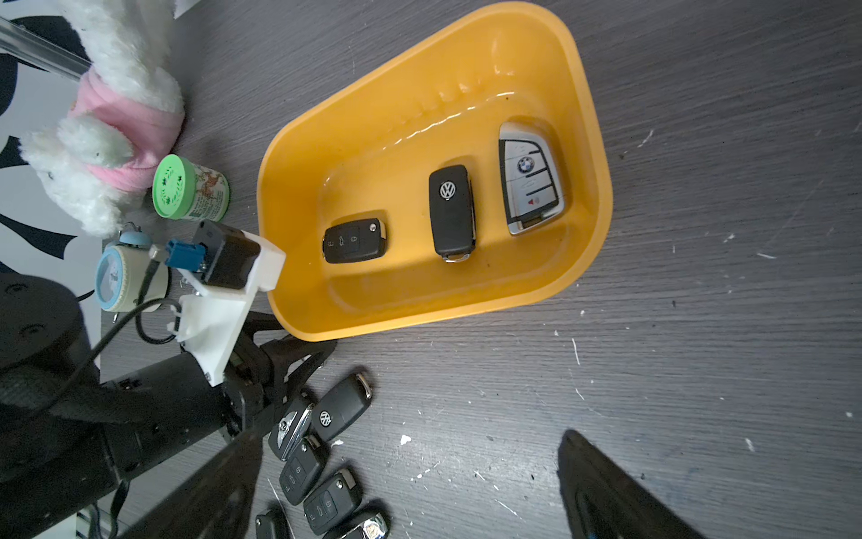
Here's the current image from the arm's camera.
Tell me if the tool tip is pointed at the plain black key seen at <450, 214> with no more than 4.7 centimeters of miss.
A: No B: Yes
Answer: B
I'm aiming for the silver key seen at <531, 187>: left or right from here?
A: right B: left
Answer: A
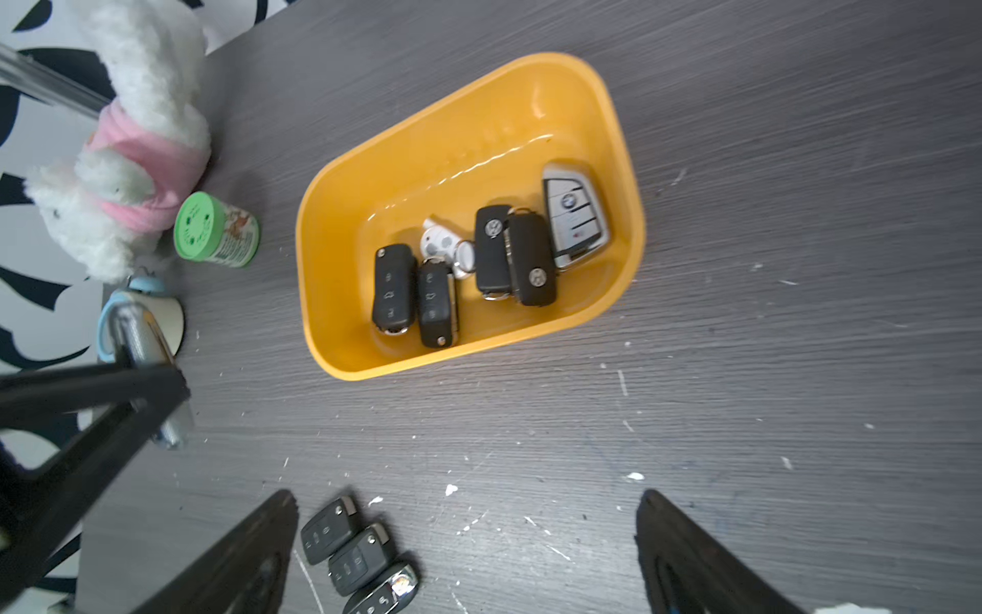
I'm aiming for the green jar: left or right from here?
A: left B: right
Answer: A
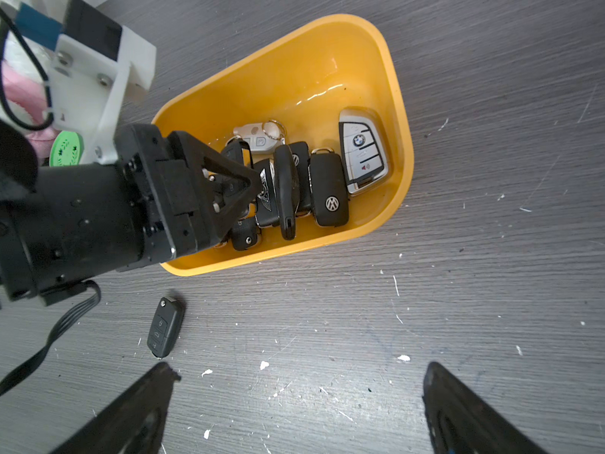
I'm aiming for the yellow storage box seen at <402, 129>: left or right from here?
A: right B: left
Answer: A
